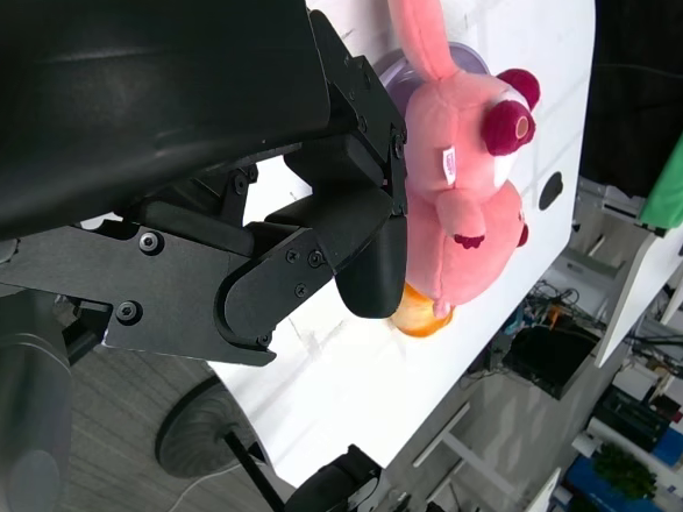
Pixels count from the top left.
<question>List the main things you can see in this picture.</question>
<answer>A black robotic gripper, a pink plush toy, a purple round object, an orange object, a white table and some cluttered background items are in view.</answer>
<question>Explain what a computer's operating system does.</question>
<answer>An operating system manages a computer's hardware and lets other programs run on it.</answer>
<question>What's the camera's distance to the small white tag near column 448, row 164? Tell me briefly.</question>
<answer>I'd say 11.5 inches.</answer>
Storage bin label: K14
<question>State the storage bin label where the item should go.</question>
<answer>The item should go in storage bin K14.</answer>
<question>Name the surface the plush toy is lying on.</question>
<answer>A white table</answer>
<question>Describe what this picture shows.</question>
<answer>A black robotic gripper is next to a pink plush toy lying on a white table, with a cluttered room in the background.</answer>
